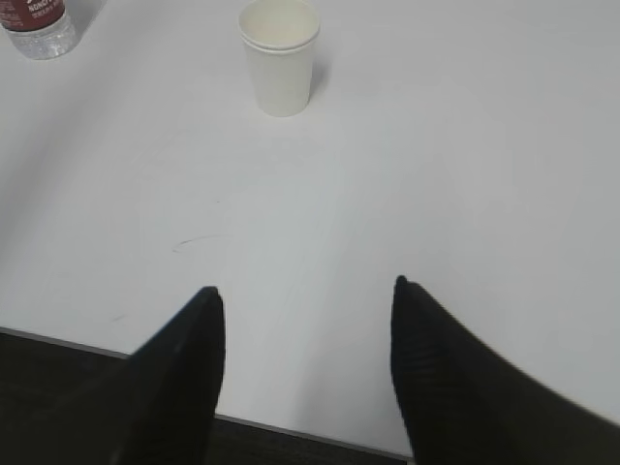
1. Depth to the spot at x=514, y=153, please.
The camera is separated from the spot at x=514, y=153 by 0.446 m.
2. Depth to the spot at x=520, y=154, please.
The camera is separated from the spot at x=520, y=154 by 0.445 m.
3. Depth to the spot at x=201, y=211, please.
The camera is separated from the spot at x=201, y=211 by 0.404 m.
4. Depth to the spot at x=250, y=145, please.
The camera is separated from the spot at x=250, y=145 by 0.448 m.
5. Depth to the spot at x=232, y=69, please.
The camera is separated from the spot at x=232, y=69 by 0.510 m.
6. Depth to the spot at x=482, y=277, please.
The camera is separated from the spot at x=482, y=277 by 0.371 m.
